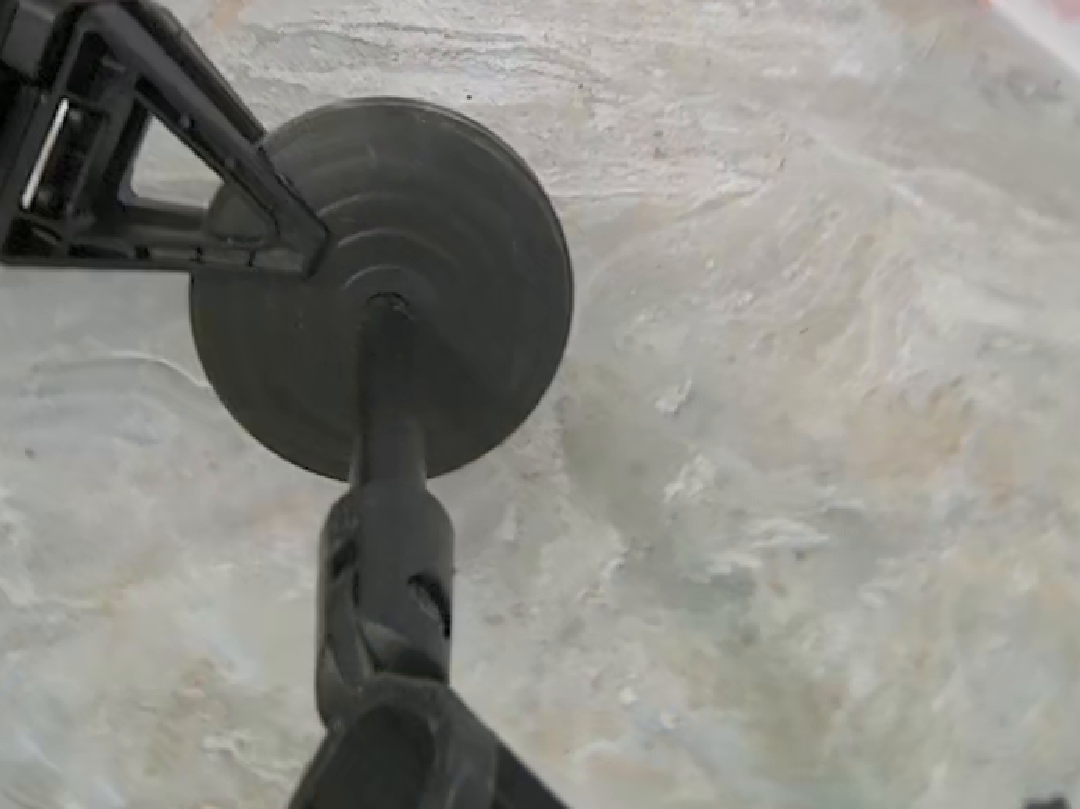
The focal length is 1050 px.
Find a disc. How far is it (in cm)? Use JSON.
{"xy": [429, 197], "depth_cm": 30.0}
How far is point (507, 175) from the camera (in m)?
0.30
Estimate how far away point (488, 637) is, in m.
0.39
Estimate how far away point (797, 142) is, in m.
0.57
